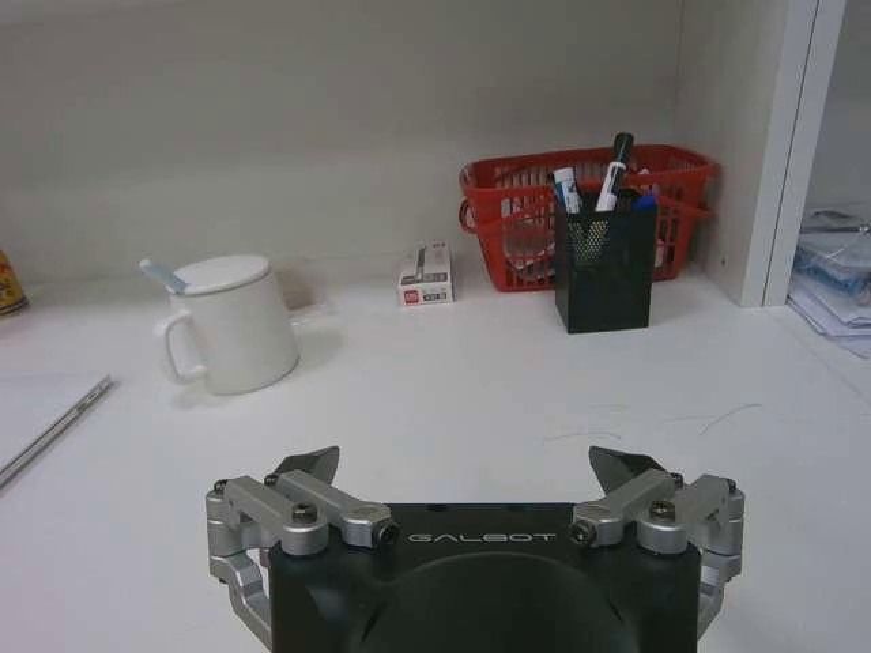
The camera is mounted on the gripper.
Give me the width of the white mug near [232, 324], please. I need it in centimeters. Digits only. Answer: 10.4
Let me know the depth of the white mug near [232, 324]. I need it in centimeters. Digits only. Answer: 42.7
